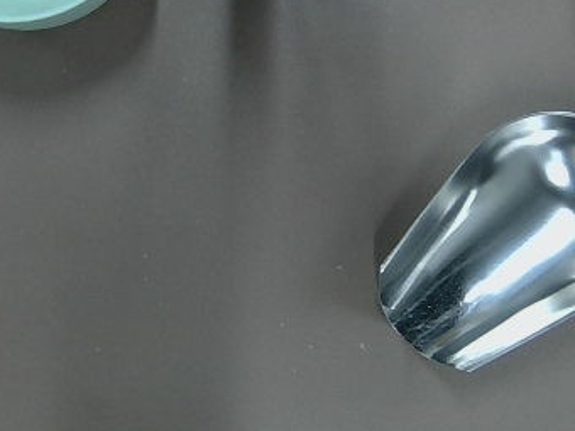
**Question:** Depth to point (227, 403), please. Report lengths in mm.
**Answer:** 421 mm

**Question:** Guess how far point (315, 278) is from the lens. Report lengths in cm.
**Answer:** 42.9 cm

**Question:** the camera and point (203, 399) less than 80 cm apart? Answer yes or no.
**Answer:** Yes

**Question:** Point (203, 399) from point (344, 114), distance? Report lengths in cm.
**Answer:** 17.4 cm

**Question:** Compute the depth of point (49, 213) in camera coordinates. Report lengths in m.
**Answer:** 0.432 m

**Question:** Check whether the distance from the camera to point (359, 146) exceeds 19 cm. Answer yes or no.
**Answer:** Yes

